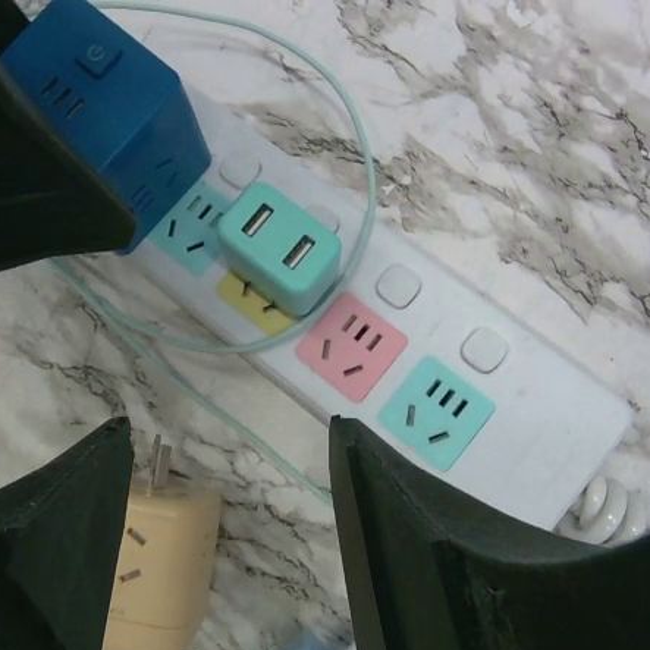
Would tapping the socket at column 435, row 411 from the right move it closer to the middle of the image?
Yes
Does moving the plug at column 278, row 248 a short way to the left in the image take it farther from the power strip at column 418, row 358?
Yes
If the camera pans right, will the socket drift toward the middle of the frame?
Yes
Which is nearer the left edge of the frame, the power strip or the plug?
The plug
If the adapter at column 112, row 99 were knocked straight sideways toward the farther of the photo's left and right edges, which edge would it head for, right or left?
Right
